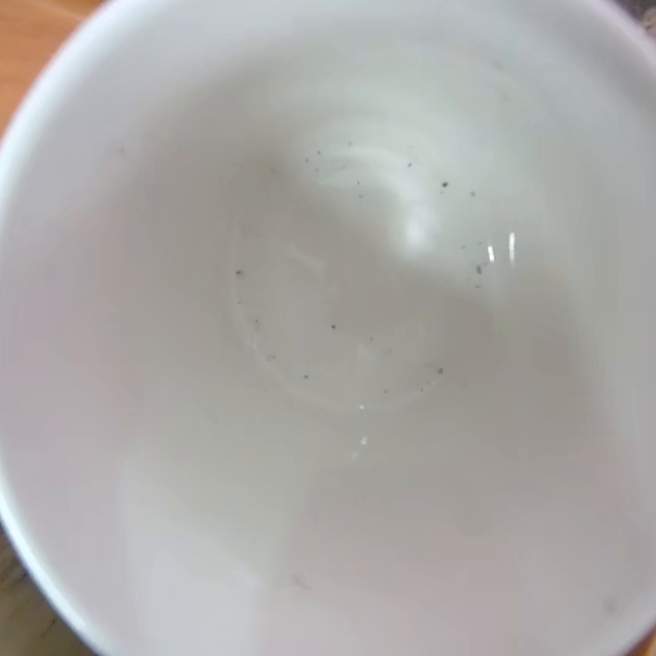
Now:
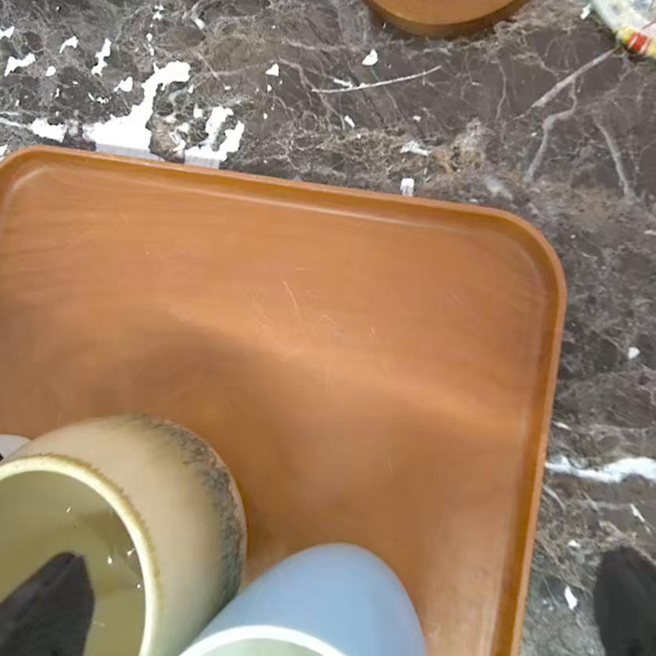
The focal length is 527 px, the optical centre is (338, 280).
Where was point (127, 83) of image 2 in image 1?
out of view
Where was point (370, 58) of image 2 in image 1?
out of view
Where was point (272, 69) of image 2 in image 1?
out of view
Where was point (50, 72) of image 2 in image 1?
out of view
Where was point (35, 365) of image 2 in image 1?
out of view
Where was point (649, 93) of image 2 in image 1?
out of view
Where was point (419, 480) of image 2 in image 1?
hidden
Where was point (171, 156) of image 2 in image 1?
out of view
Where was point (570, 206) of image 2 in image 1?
out of view
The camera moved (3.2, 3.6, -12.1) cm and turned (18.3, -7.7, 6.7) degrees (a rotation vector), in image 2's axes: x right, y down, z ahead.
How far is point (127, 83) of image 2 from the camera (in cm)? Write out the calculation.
Match in image 1: out of view, so can't triangulate
Depth ≈ 29.7 cm
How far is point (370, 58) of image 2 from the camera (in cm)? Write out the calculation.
Match in image 1: out of view, so can't triangulate
Depth ≈ 27.1 cm
